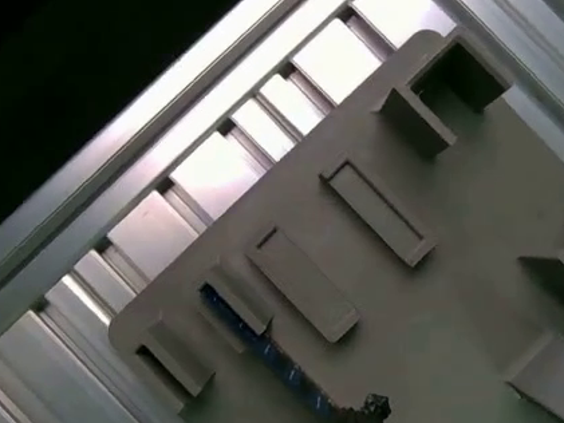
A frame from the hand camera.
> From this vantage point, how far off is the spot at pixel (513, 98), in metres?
Roughly 0.245m.
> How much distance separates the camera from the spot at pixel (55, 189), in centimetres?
Approximately 25.1cm.
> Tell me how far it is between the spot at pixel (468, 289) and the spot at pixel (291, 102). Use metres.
Just about 0.119m.
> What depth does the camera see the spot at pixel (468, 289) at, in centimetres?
About 23.5cm from the camera.
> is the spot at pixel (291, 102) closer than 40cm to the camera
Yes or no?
yes
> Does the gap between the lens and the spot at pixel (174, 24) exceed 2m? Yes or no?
no
